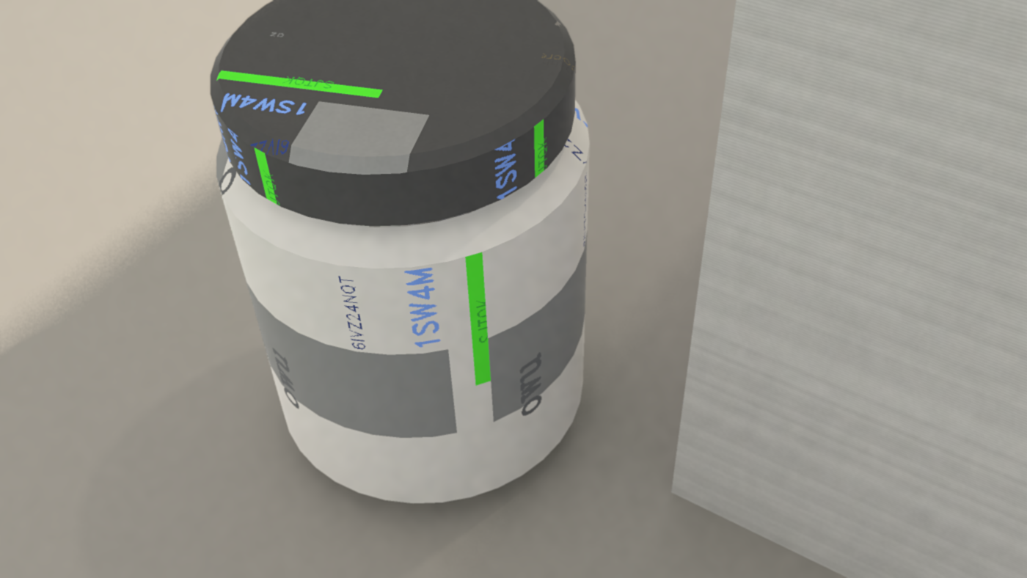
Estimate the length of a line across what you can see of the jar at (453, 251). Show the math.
Actual span ≈ 6.7 cm
Opposite edges: (238, 251), (586, 251)
Span in the image = 586 − 238 = 348 px
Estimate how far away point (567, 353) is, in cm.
22.5
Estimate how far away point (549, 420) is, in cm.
23.2
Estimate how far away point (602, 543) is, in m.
0.23
